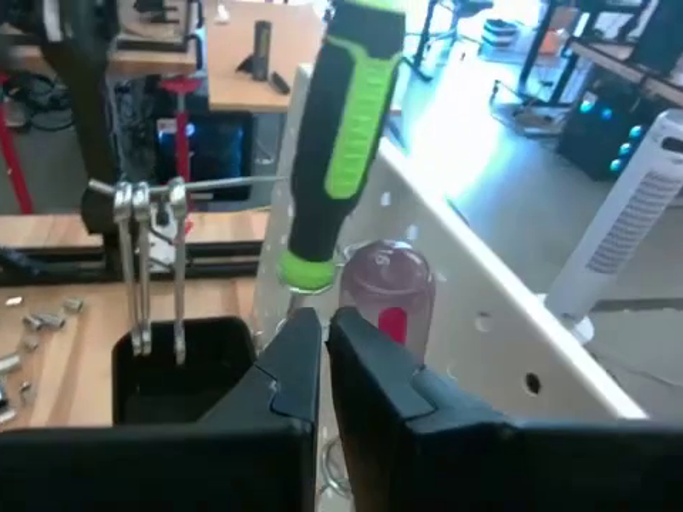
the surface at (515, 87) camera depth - 4.05 meters.
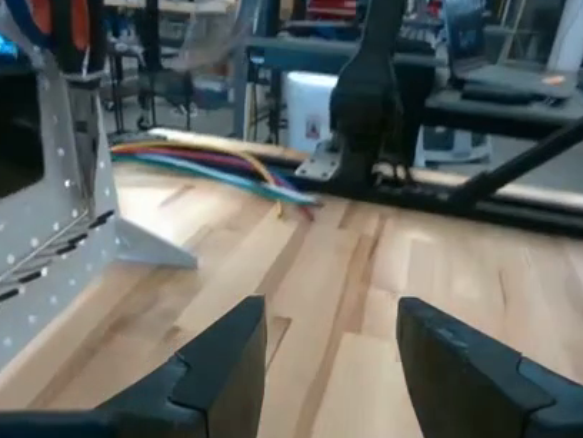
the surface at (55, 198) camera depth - 0.33 meters.
